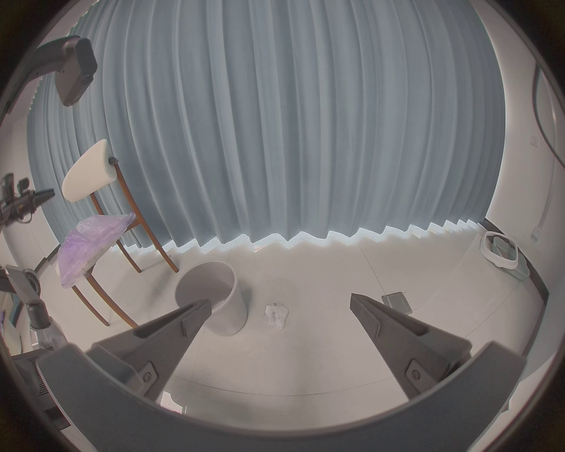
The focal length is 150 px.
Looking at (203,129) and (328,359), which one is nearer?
(328,359)

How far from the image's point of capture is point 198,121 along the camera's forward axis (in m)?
0.58

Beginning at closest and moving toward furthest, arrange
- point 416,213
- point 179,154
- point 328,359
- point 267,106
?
point 328,359 < point 267,106 < point 179,154 < point 416,213

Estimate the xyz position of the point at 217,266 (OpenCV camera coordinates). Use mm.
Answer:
(-244, 148, 539)

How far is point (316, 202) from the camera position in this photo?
82.2cm

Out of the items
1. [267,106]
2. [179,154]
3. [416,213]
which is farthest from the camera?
[416,213]

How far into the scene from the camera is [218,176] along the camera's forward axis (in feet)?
2.42

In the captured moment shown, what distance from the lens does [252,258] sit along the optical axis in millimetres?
812

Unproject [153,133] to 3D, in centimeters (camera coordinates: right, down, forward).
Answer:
(-67.1, -49.0, 57.2)

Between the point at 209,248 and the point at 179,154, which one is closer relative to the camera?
the point at 179,154

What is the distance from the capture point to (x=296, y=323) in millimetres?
513

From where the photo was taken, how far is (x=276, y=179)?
0.75 metres

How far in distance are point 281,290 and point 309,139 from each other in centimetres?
68.3

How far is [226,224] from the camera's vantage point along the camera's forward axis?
900mm

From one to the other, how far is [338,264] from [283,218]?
40.1cm

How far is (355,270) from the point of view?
70.1 cm

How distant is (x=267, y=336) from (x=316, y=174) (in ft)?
2.41

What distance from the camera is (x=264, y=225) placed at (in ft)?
2.98

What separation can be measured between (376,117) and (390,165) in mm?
267

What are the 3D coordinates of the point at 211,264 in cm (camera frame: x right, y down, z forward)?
(-26.4, 13.8, 53.1)

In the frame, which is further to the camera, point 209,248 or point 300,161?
point 209,248

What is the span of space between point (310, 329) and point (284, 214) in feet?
1.96

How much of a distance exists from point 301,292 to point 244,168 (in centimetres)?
64.9
